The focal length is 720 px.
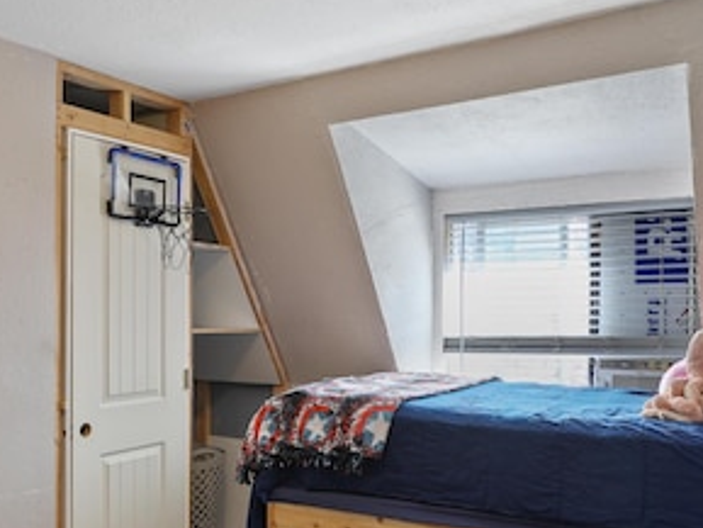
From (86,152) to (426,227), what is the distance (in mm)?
1732

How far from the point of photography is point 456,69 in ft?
9.01

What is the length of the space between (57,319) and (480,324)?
204 cm

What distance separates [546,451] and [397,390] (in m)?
0.71

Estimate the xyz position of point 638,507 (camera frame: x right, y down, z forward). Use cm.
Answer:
(81, 69, 203)

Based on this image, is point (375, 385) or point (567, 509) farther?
point (375, 385)

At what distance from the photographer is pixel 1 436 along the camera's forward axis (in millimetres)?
2507

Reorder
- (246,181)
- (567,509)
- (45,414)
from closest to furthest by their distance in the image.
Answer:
(567,509) → (45,414) → (246,181)

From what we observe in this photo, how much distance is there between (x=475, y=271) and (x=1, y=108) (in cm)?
231

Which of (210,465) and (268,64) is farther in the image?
(210,465)

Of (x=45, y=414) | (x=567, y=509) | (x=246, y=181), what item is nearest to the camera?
(x=567, y=509)

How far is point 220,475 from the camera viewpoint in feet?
12.9

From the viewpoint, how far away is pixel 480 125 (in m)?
3.02

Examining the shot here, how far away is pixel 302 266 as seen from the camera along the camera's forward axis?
3.52 metres

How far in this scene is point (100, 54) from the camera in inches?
108

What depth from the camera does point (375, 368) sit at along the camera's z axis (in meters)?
3.60

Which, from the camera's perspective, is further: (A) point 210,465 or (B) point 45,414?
(A) point 210,465

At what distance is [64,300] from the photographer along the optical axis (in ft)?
9.11

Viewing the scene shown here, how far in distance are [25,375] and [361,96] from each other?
1.69 meters

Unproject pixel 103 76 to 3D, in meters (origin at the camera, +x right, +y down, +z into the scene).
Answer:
(-1.02, -0.76, 2.98)

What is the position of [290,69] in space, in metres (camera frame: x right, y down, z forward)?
(-0.25, -0.77, 2.93)

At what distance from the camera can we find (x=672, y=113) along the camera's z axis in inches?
110

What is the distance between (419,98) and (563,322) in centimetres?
134
